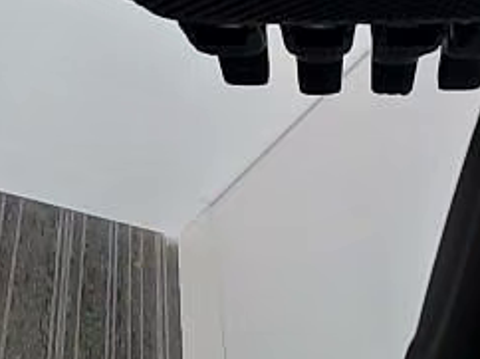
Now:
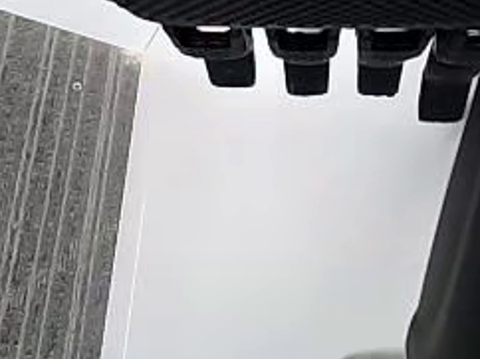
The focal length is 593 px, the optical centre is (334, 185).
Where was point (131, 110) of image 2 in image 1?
[177, 280]
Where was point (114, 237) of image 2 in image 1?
out of view
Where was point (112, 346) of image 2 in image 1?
out of view
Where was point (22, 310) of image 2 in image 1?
out of view
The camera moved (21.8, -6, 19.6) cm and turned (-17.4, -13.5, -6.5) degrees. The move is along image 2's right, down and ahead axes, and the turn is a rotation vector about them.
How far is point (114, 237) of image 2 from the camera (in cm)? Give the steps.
In image 1: out of view, so can't triangulate
Depth by eye ≈ 65.2 cm
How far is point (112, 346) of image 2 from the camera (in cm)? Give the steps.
In image 1: out of view, so can't triangulate
Depth by eye ≈ 58.2 cm
